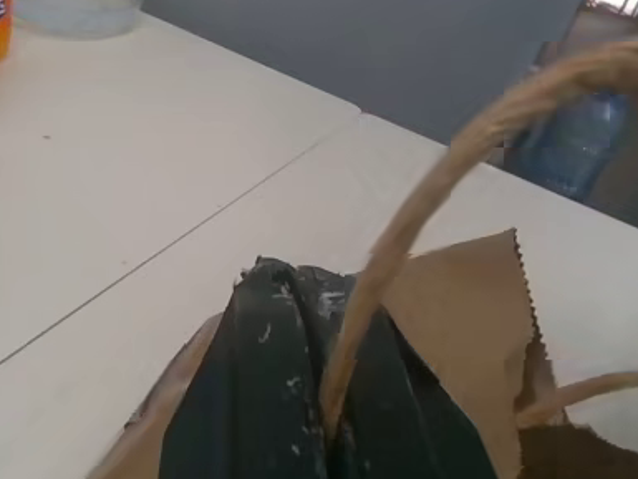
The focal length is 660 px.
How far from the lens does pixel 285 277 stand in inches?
3.39

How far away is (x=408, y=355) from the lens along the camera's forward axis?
0.239 feet

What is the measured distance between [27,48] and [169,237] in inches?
11.87

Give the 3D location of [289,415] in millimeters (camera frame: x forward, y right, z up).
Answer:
(62, -3, -17)

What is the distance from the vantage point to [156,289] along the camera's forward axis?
36.0 centimetres

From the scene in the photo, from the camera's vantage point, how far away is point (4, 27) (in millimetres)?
512

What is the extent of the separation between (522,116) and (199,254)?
34.8 centimetres

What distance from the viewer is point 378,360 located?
7.0 cm

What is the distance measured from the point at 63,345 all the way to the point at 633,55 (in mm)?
298

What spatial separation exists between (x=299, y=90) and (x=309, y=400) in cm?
62.9

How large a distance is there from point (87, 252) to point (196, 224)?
79 millimetres

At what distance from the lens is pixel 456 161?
6.5 cm

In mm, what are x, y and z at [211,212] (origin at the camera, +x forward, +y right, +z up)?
(438, -74, 18)

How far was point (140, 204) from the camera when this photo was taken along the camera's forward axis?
421mm

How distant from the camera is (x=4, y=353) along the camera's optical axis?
293 mm

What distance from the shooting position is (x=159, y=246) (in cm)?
39.3

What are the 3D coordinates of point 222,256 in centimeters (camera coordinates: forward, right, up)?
(40.4, -6.1, -1.1)
